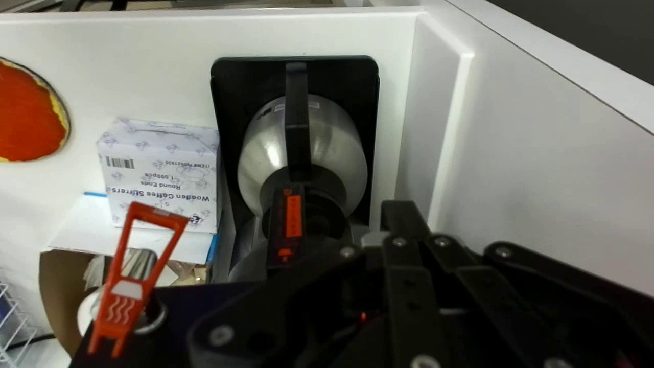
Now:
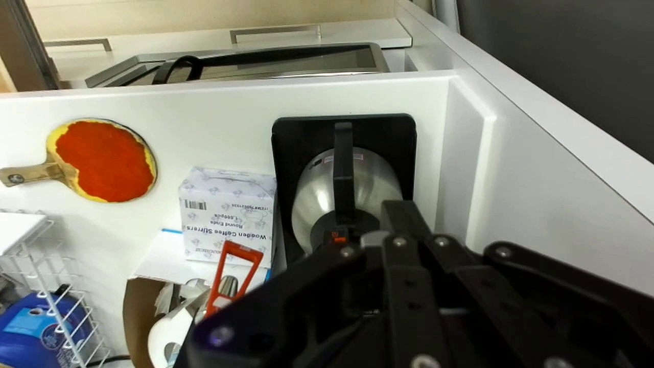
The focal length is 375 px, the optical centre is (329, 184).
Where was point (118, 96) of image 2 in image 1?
[6, 24]
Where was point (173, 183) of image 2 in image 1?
[91, 137]
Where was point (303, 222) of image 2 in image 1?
[251, 180]
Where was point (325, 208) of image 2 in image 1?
[276, 164]
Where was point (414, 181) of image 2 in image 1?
[376, 132]
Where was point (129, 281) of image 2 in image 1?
[42, 254]
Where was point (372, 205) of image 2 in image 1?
[331, 160]
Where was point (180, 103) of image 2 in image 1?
[91, 35]
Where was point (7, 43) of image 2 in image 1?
out of view
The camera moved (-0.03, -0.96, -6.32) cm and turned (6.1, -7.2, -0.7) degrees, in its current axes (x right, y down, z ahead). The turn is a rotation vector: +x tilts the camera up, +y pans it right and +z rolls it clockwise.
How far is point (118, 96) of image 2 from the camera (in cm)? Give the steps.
Same point in image 1: (6, 24)
Lens distortion: small
With the camera's turn undone = (6, 24) rotated by (-6.1, 7.2, 0.7) degrees = (91, 78)
Parallax in x = 91 - 118 = -27 px
Pixels from centre = 91 - 329 = -238 px
Depth = (focal length * move right - pixels from centre * move ahead) / parallax = (375 * (-0.03) - (-238) * (-6.32)) / (-27) = (-11.25 - 1504.16) / (-27) = -1515.41 / (-27) = 56.1 cm
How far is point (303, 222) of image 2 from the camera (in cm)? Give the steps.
Same point in image 1: (251, 180)
Lens distortion: small
With the camera's turn undone = (251, 180) rotated by (-6.1, 7.2, 0.7) degrees = (299, 219)
Parallax in x = 299 - 303 = -4 px, too small to triangulate
Depth by eye: about 53.2 cm
